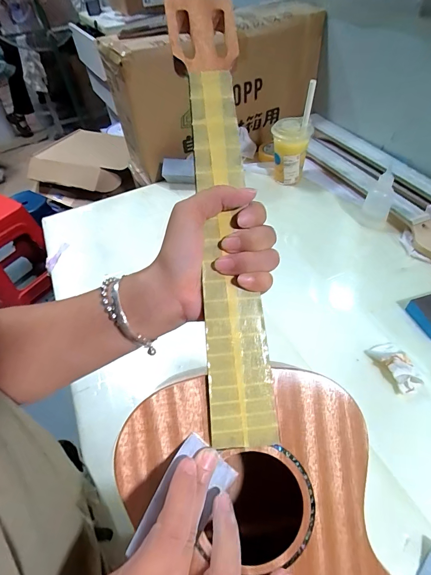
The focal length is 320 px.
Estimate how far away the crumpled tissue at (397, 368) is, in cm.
44.4
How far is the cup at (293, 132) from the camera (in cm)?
72.7
